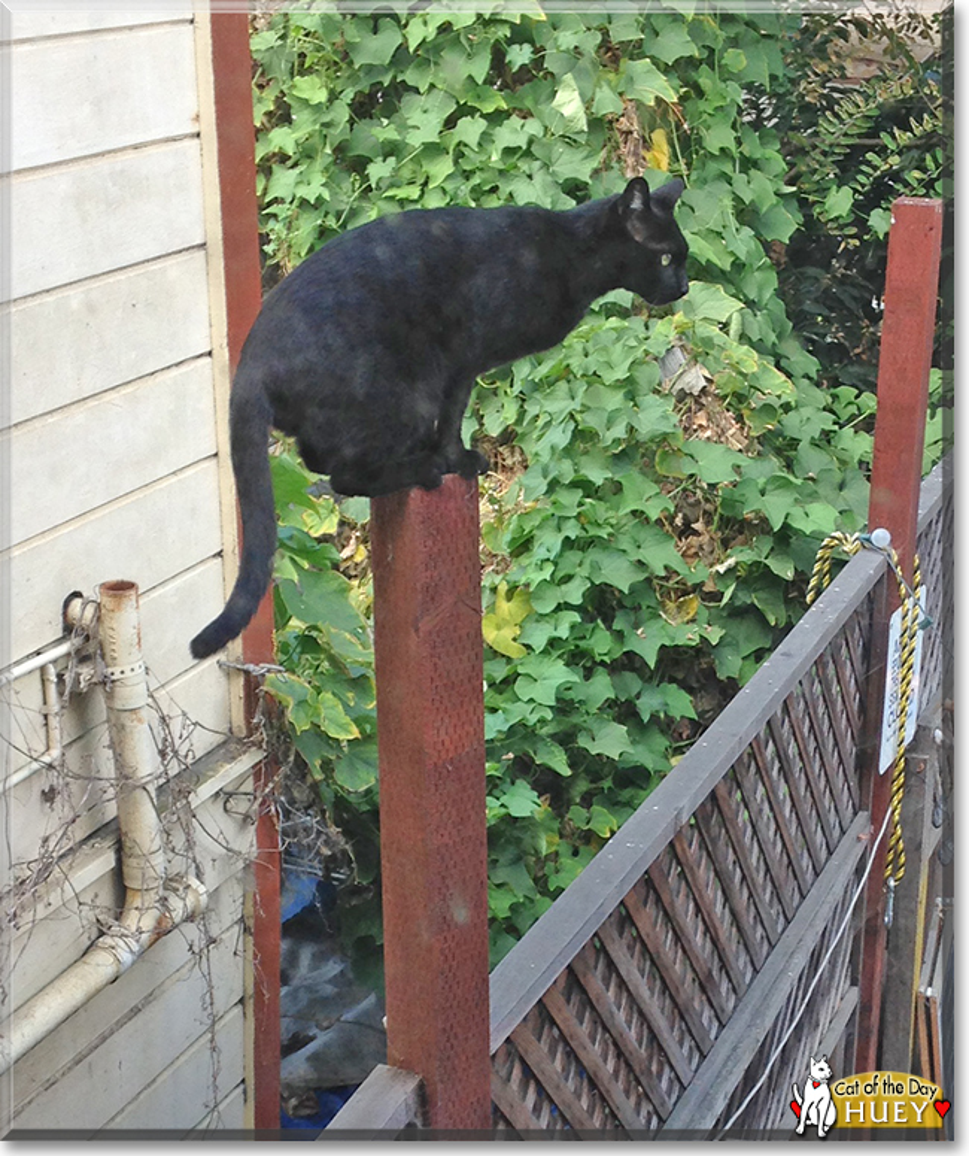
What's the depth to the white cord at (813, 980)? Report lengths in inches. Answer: 126.0 inches
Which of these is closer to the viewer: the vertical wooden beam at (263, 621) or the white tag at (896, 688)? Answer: the vertical wooden beam
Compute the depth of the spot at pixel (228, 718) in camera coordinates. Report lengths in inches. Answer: 116.9 inches
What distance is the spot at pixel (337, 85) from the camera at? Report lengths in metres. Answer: 3.975 metres
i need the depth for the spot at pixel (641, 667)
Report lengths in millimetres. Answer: 4004 millimetres
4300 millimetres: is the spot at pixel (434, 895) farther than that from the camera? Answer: no
